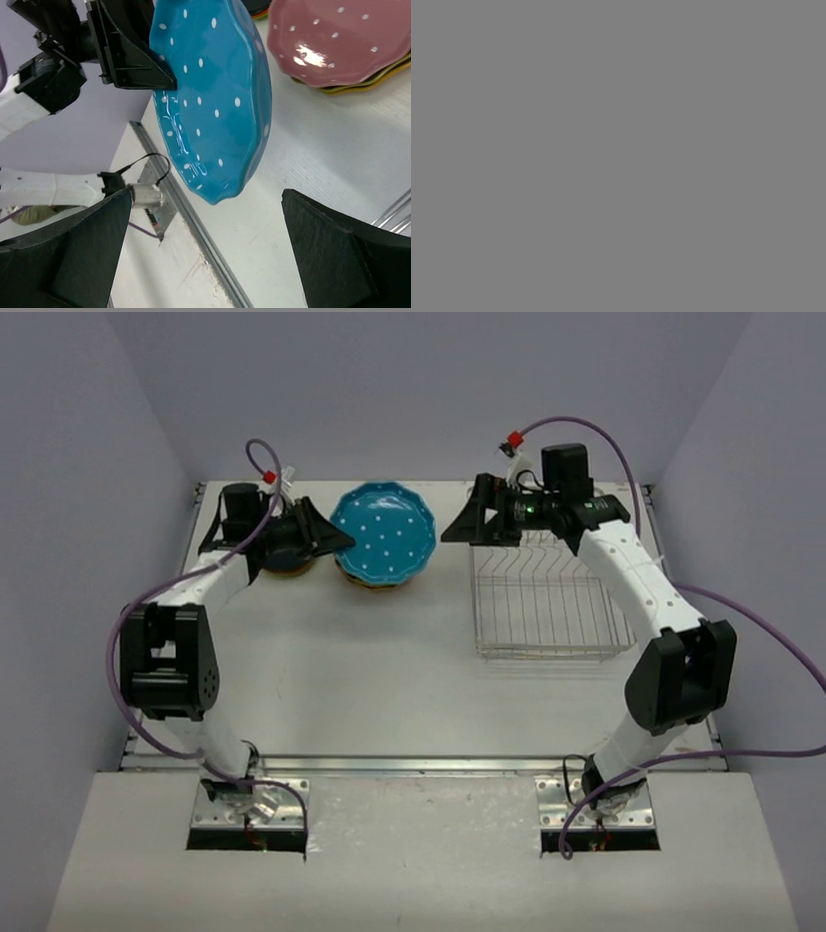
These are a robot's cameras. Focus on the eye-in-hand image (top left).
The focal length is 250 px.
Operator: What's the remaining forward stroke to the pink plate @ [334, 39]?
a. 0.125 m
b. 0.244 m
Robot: b. 0.244 m
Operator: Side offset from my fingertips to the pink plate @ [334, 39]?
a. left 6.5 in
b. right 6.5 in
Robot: b. right 6.5 in
